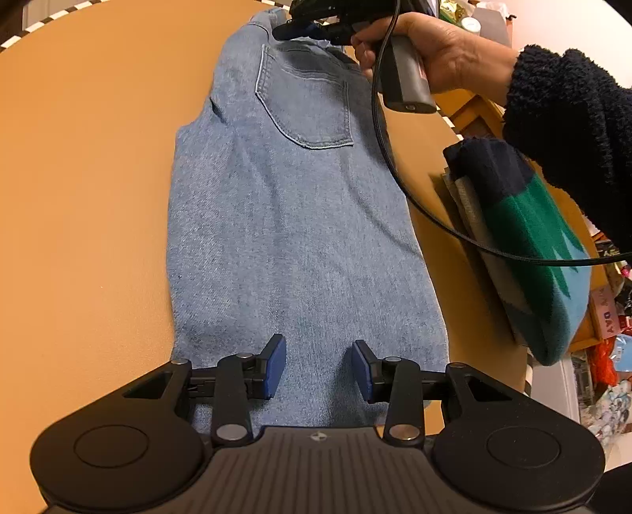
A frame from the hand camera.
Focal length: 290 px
Input: is the surface at 405,98 further away than 9 centimeters from cam
[1] Yes
[2] No
Output: 1
Input: is the surface at 157,446 further away than 8.4 centimeters from cam
[1] Yes
[2] No
Output: 2
Input: is the surface at 411,76 further away than 8.7 centimeters from cam
[1] No
[2] Yes
Output: 2
Input: is the surface at 230,388 further away than 4 centimeters from cam
[1] No
[2] Yes
Output: 2
Input: is the surface at 487,426 further away than 3.3 centimeters from cam
[1] Yes
[2] No
Output: 1
Input: is the surface at 368,34 further away than 14 centimeters from cam
[1] No
[2] Yes
Output: 2
Input: Along the viewing direction, how far away is the surface at 462,392?
[1] 7 centimeters
[2] 4 centimeters
[3] 2 centimeters
[4] 1 centimeter
Output: 1
Input: How far is it from the surface at 462,392 over to the surface at 405,98?
[1] 15 centimeters
[2] 33 centimeters
[3] 10 centimeters
[4] 22 centimeters
Output: 4
